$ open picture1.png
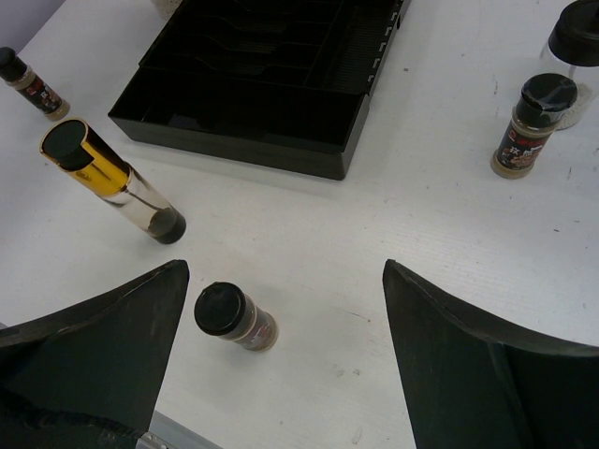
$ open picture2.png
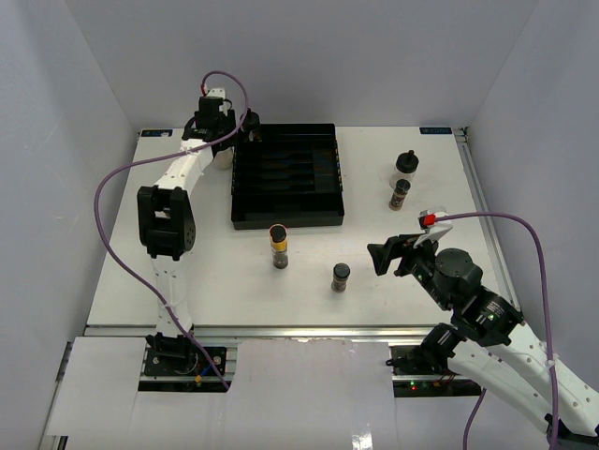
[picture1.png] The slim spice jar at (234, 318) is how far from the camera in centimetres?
The slim spice jar at (234, 318) sits about 27 cm away.
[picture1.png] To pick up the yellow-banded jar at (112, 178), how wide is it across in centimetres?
4 cm or so.
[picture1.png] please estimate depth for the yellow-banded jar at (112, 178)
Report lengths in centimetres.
Looks like 32 cm.
